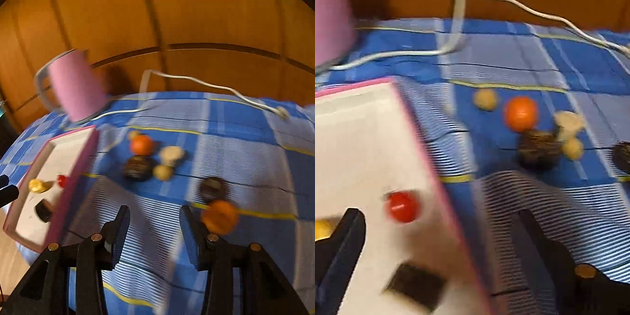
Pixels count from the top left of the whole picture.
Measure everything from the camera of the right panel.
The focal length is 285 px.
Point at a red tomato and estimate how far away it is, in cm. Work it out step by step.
Position in the image: (402, 205)
Opposite edges: (385, 208), (420, 206)
Span in the image = √((420 - 385)² + (208 - 206)²) = 35 px
Actual span ≈ 2.7 cm
Distance = focal length · actual span / span in the image = 285 · 2.7 / 35 = 22.0 cm
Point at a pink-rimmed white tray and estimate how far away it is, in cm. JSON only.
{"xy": [329, 112], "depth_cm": 30.7}
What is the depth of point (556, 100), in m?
0.352
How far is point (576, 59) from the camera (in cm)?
43.3
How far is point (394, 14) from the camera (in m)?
0.512
